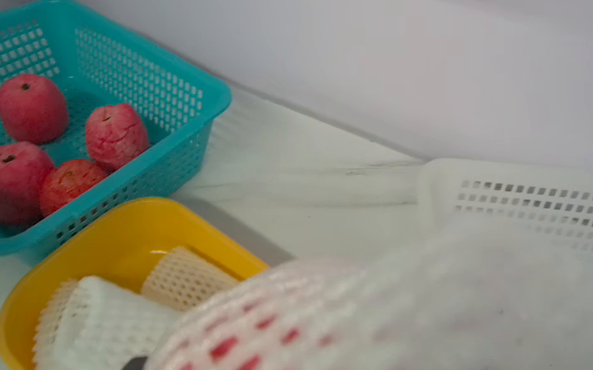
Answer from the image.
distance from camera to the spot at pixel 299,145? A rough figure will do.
That's 553 millimeters.

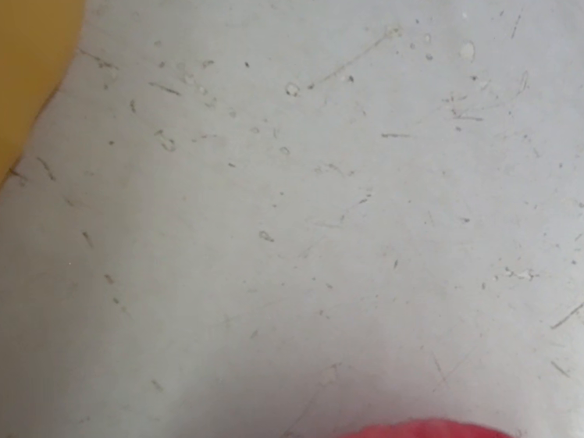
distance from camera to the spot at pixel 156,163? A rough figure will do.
That's 138 millimeters.

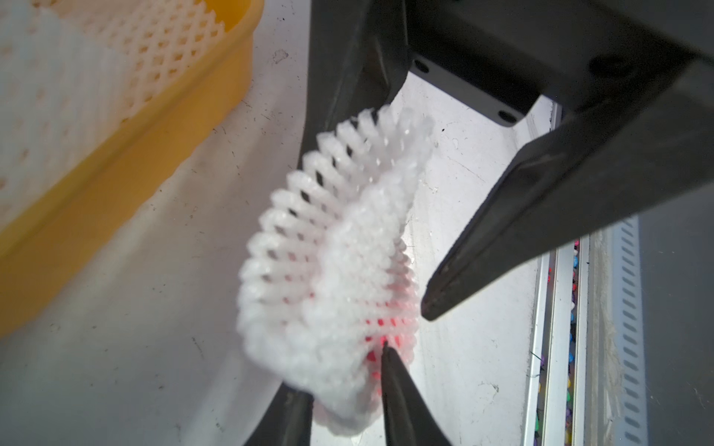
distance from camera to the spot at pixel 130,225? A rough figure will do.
That's 146 millimeters.

